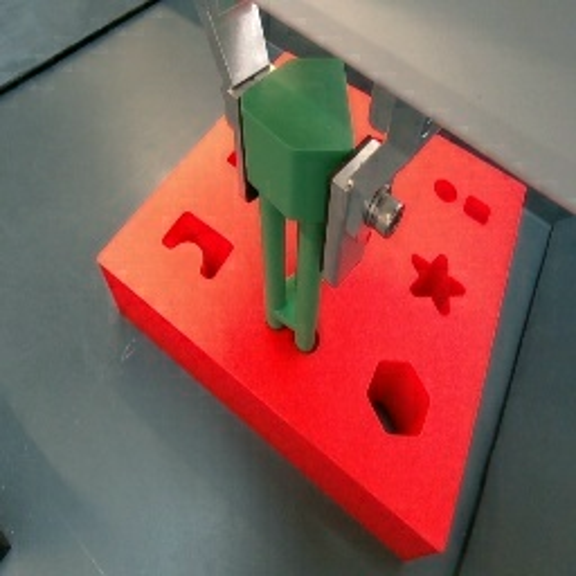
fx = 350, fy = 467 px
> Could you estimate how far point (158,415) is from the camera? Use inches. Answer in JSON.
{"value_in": 9.1}
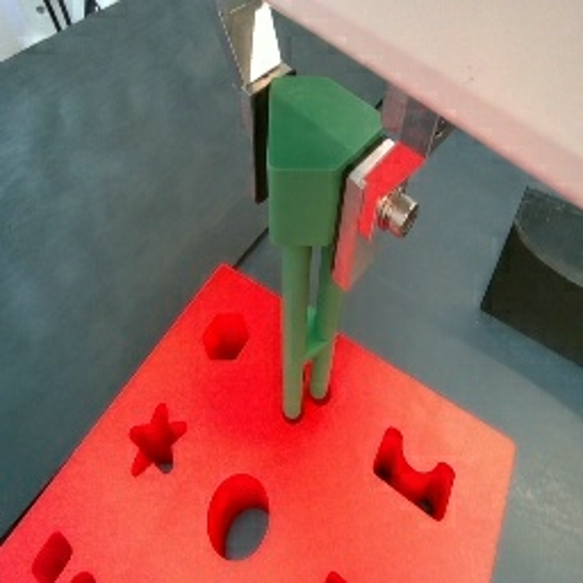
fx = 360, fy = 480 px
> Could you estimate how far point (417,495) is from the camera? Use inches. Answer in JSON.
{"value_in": 8.8}
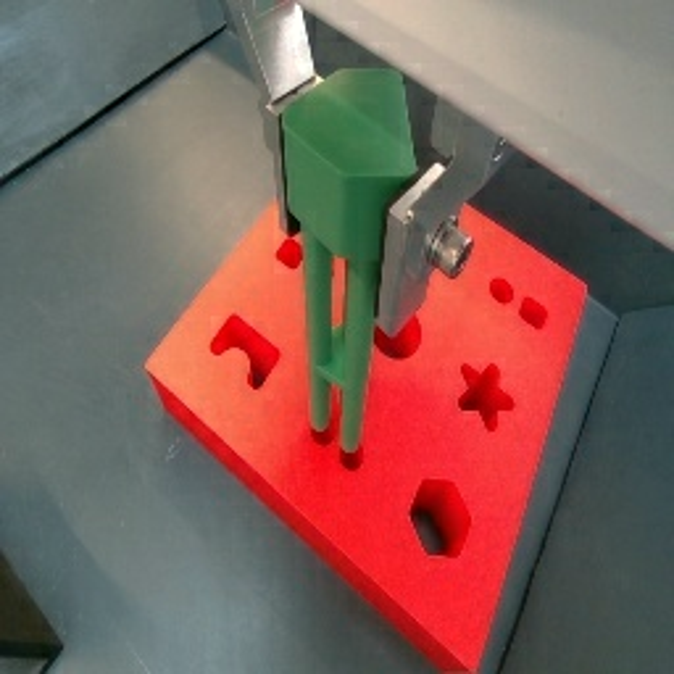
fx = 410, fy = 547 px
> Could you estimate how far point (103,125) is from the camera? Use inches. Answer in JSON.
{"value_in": 16.2}
